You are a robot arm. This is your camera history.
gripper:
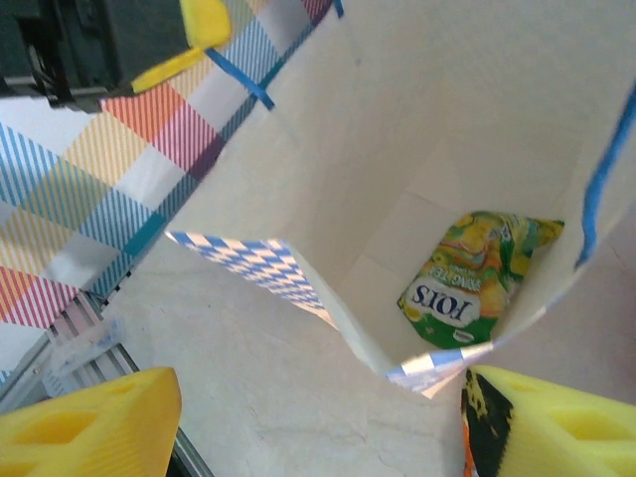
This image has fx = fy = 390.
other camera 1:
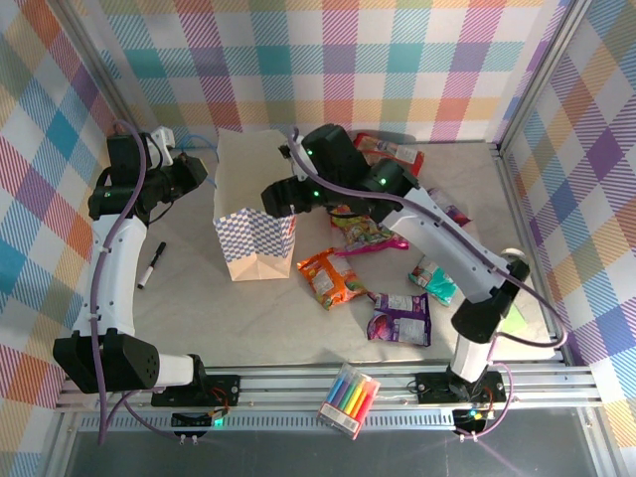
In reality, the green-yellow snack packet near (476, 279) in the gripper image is 92 millimetres wide.
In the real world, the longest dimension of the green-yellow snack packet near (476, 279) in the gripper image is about 150 millimetres.
